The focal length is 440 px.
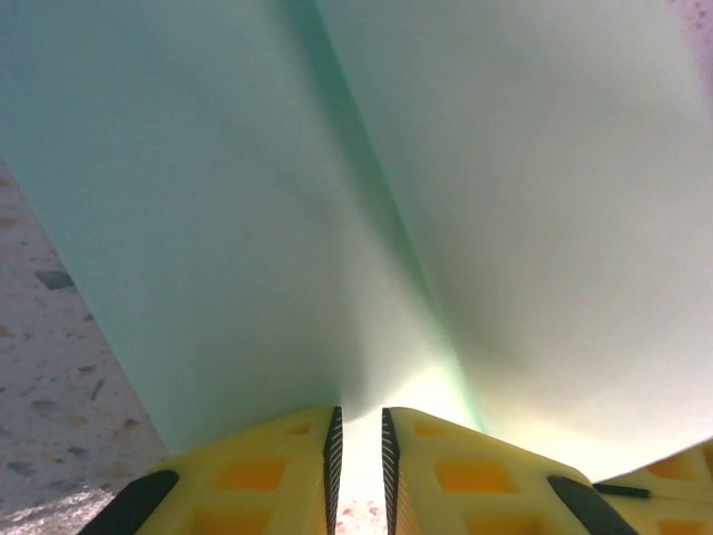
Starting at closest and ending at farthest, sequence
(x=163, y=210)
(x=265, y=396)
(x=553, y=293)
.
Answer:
(x=163, y=210)
(x=265, y=396)
(x=553, y=293)

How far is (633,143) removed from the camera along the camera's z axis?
0.10 metres

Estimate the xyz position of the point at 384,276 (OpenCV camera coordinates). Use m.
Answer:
(0.006, 0.002, 0.085)

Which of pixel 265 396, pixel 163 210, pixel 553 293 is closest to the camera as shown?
pixel 163 210

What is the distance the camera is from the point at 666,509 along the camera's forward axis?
101 millimetres

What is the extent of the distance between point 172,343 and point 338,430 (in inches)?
1.44

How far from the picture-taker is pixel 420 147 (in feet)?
0.26

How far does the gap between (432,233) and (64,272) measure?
0.207 ft

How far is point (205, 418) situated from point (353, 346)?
3.1 cm

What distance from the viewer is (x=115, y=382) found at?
6.7 centimetres

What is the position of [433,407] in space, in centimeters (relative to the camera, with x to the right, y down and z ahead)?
(2.0, 3.6, 11.1)

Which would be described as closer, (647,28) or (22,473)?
(22,473)

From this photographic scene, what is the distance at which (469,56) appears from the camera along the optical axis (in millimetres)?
78

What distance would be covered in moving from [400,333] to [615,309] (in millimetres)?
59

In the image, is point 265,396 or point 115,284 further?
point 265,396

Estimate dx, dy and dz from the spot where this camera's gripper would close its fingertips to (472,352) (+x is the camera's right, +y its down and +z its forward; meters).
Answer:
(0.027, -0.013, 0.012)

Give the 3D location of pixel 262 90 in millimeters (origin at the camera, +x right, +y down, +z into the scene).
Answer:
(-13, -25, 61)

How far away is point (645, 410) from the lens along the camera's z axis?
117 mm

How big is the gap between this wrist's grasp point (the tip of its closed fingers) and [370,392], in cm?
0.7

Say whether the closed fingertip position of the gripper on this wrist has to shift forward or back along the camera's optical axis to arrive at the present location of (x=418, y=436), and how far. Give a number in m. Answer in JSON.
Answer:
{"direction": "back", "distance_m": 0.019}

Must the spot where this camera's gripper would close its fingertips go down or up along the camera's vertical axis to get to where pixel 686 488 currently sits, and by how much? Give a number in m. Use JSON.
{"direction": "down", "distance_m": 0.020}

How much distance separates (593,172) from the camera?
0.10m

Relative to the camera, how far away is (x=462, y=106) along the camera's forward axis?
81 mm

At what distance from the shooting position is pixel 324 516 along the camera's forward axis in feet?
0.26

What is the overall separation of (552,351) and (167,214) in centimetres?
9.3

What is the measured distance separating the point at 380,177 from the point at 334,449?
0.05 meters

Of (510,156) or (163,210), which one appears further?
(510,156)
